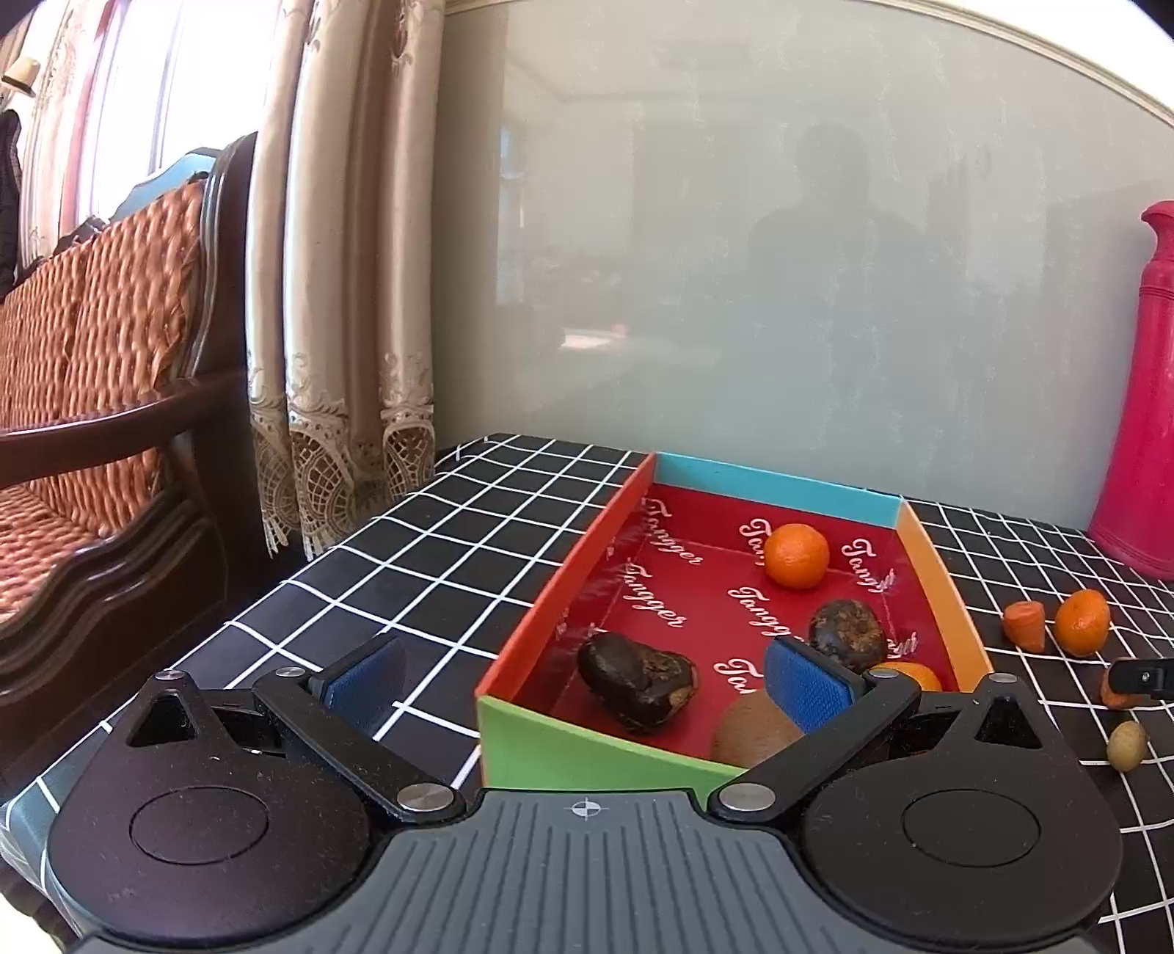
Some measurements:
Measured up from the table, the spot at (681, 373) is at 2.8 inches.
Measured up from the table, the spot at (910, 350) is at 5.2 inches.
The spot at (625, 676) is 1.2 inches above the table.
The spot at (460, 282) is 5.9 inches above the table.
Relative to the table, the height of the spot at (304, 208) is 9.1 inches.
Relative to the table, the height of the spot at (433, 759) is 0.0 inches.
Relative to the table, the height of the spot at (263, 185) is 10.3 inches.
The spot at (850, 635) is 0.9 inches above the table.
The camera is 6.1 inches above the table.
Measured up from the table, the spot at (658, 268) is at 6.8 inches.
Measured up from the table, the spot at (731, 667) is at 0.0 inches.
